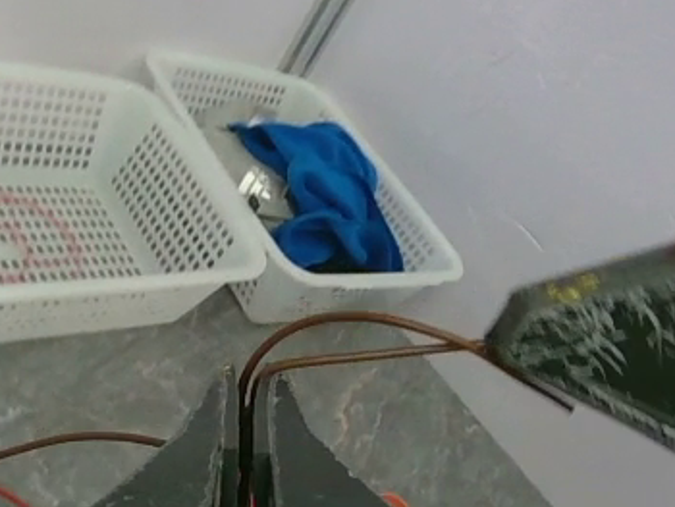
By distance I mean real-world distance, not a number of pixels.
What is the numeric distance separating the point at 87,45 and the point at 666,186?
570 millimetres

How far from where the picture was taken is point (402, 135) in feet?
2.961

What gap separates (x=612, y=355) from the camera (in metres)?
0.141

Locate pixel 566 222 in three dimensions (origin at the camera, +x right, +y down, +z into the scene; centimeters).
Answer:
(22.8, -3.0, 79.2)

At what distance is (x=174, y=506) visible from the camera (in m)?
0.079

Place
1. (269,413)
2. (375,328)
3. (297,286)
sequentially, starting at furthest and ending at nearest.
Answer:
(375,328)
(297,286)
(269,413)

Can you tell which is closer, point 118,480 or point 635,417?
point 635,417

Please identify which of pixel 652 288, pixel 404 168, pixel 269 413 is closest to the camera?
pixel 269 413

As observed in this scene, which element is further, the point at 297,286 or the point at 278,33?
the point at 278,33

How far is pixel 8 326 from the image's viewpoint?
51.4cm

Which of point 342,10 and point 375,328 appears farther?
point 342,10

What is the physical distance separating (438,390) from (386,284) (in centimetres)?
17.0

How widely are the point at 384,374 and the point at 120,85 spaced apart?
1.284ft

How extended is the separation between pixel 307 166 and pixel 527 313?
625 mm

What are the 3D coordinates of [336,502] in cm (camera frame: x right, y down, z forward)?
(0.0, 2.7, 8.2)

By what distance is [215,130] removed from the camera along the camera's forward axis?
0.815 m

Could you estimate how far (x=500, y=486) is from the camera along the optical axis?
0.758 m

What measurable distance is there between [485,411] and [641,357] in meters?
0.717

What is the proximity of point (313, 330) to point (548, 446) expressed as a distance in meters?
0.276

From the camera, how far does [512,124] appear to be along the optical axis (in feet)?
2.685

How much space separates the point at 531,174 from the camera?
2.655ft

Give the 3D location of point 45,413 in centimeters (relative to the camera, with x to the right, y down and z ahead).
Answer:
(-21.4, 11.7, 52.8)

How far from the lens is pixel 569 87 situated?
2.552 ft
